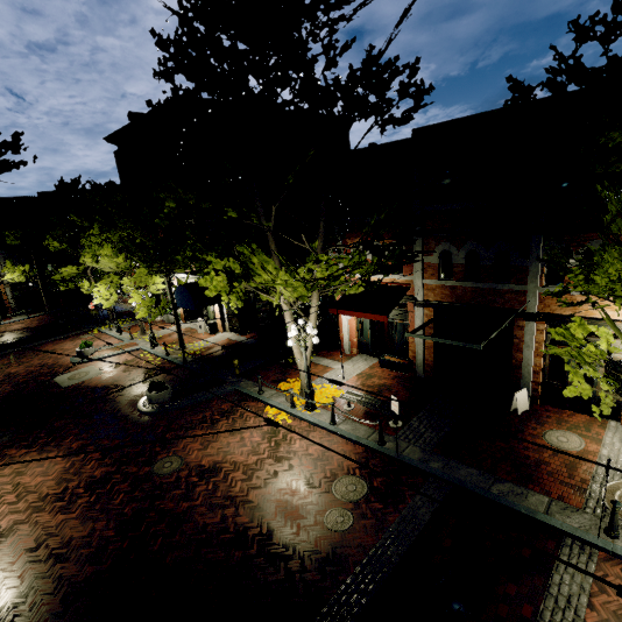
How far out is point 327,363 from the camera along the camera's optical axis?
60.0ft

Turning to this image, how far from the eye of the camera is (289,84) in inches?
564

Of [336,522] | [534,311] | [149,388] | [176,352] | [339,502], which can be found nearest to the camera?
[336,522]

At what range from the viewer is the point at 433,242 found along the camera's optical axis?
14364mm

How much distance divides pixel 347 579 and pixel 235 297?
27.7ft

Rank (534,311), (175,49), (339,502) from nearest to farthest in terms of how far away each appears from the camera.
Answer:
(339,502)
(175,49)
(534,311)

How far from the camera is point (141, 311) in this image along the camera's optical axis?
65.1 feet

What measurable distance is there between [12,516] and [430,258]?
1599 cm

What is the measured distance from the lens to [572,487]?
31.5 feet

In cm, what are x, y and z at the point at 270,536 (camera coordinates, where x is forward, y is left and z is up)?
(904, 100, -556)

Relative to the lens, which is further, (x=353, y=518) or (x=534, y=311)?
(x=534, y=311)

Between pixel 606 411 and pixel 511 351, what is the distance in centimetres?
604

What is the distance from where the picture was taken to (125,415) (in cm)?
1551

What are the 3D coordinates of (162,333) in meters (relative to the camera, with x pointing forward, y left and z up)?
(25.88, 10.47, -1.64)

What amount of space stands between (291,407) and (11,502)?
929cm

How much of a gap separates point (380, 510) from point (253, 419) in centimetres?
626

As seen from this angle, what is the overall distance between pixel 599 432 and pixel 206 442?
41.5 feet

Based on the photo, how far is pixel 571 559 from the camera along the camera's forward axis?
787 cm

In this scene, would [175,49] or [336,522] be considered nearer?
[336,522]

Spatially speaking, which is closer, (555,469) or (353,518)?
(353,518)

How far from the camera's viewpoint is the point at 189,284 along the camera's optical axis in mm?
19440

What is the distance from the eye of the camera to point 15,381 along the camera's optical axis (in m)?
20.3

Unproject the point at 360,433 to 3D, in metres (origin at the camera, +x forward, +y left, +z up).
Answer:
(12.53, -1.65, -4.16)
